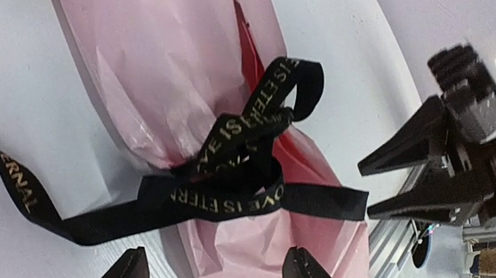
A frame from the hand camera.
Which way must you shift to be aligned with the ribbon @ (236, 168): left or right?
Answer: Going by the photo, right.
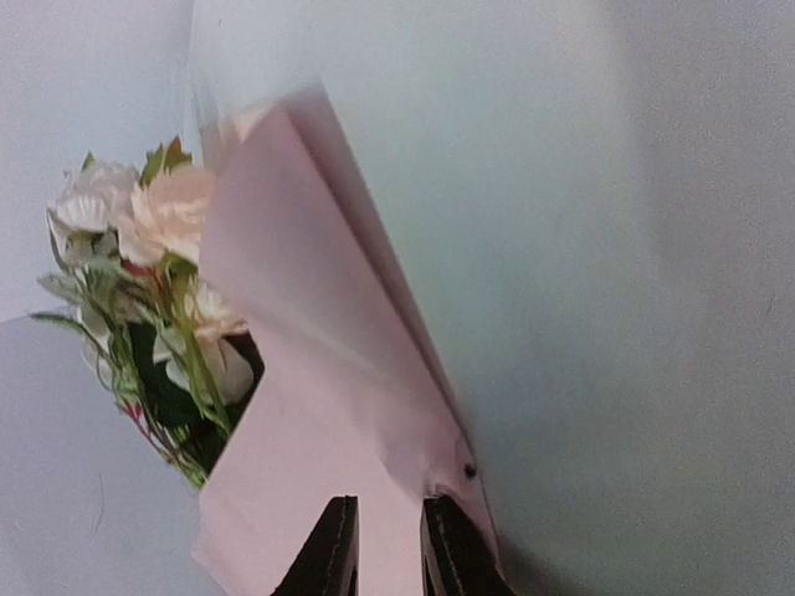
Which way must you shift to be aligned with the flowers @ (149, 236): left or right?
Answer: Going by the photo, left.
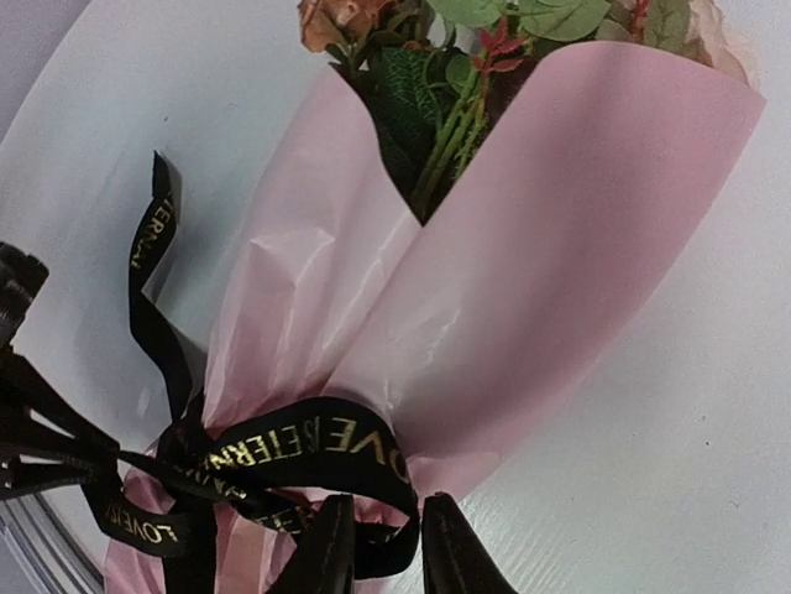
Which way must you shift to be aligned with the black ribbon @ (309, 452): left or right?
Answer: Going by the photo, left.
